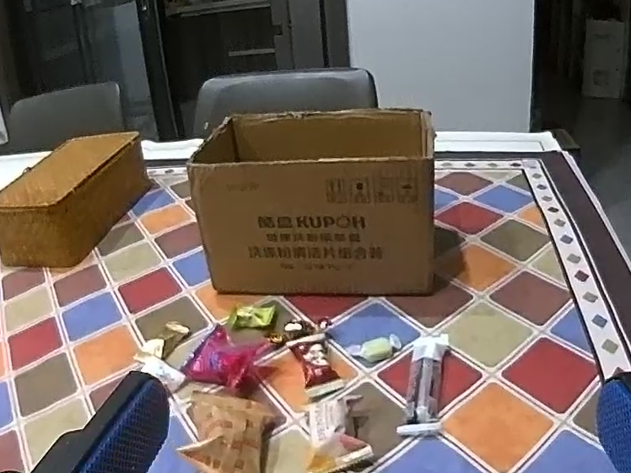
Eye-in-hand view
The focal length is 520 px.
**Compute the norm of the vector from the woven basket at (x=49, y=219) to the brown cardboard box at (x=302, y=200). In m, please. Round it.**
approx 0.36 m

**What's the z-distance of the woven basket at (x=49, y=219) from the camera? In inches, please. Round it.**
Approximately 22 in.

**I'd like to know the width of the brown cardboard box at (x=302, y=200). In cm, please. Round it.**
Roughly 22 cm.

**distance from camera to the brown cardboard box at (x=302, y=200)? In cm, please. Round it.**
The brown cardboard box at (x=302, y=200) sits about 47 cm away.

